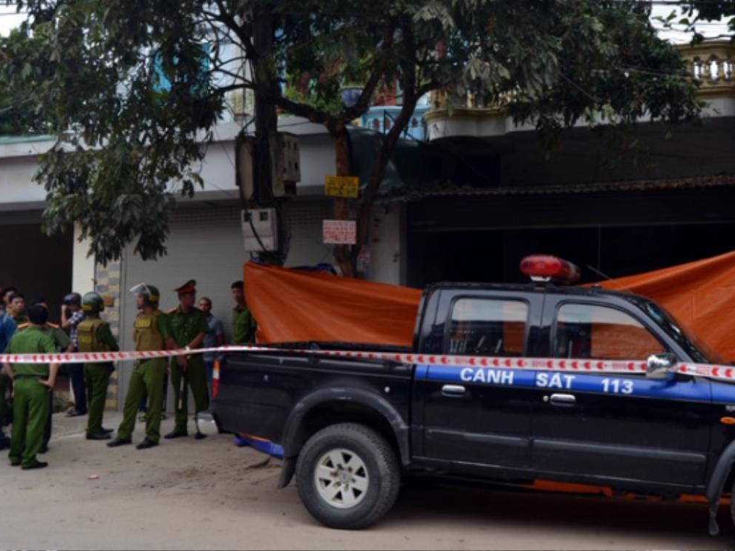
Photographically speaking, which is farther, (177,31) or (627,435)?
(177,31)

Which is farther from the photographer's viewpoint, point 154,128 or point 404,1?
point 154,128

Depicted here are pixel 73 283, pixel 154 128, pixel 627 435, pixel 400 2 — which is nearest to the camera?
pixel 627 435

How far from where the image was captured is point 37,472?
9.45 metres

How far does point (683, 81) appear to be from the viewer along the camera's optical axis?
34.1 feet

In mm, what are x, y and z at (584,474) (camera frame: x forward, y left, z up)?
(6341, -1507, -1382)

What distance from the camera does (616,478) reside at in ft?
20.6

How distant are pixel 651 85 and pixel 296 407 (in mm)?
5895

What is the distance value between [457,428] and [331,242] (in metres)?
3.86

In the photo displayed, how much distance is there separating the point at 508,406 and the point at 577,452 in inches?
22.7

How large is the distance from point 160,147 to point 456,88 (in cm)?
358

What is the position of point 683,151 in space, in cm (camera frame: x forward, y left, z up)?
(1262, -437, 171)

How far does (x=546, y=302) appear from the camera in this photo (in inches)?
265

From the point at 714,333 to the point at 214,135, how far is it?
7309 mm

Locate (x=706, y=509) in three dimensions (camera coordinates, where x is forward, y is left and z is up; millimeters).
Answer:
(7528, -2797, -1935)

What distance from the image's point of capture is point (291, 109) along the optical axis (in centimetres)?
1009

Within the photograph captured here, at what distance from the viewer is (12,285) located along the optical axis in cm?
2008

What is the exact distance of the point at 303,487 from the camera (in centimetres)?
696

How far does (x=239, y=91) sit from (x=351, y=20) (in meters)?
5.08

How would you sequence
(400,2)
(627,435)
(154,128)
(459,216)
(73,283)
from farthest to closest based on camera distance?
(73,283) → (459,216) → (154,128) → (400,2) → (627,435)

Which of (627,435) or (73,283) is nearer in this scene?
(627,435)

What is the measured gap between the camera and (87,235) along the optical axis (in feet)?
32.9

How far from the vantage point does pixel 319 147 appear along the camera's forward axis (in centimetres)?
1233
